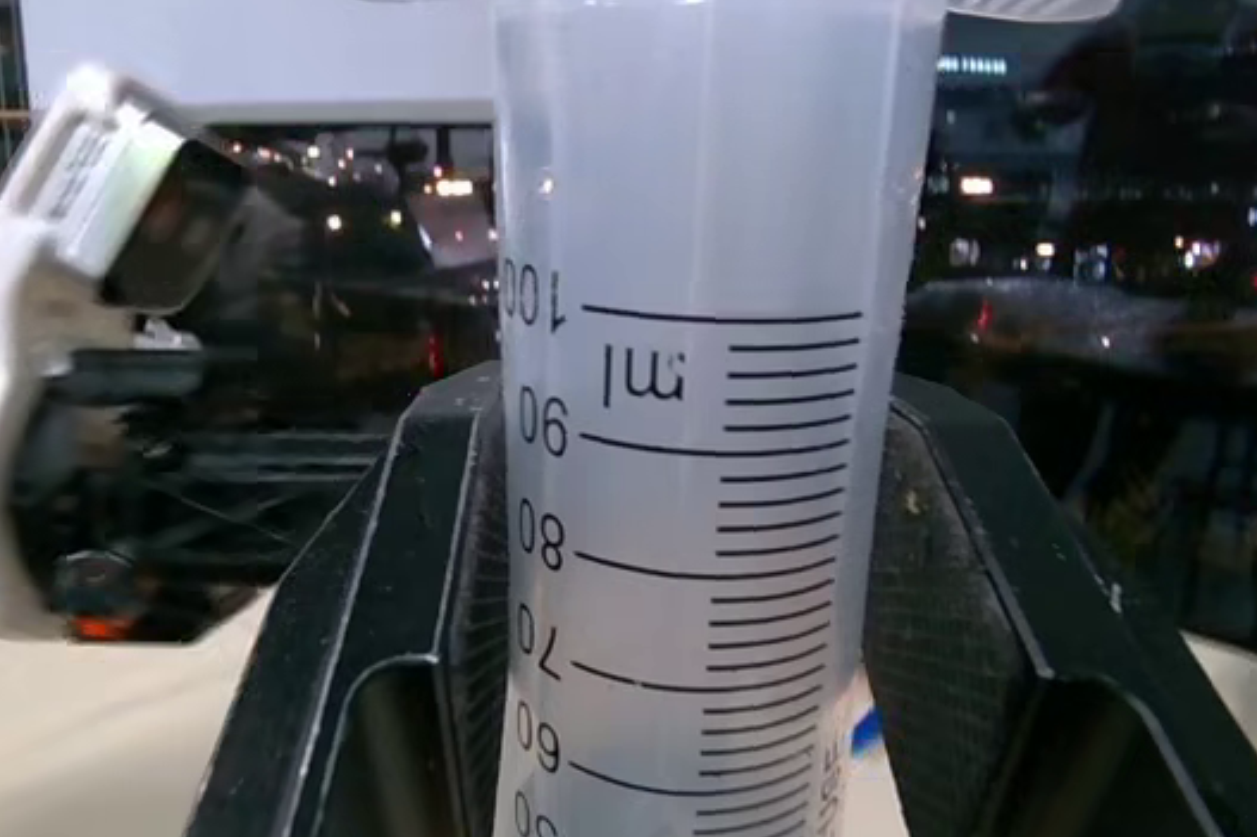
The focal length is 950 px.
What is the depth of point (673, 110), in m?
0.064
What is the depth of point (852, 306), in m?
0.067
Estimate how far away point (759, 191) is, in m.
0.064
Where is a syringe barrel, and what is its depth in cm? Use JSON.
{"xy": [719, 70], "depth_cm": 6.3}
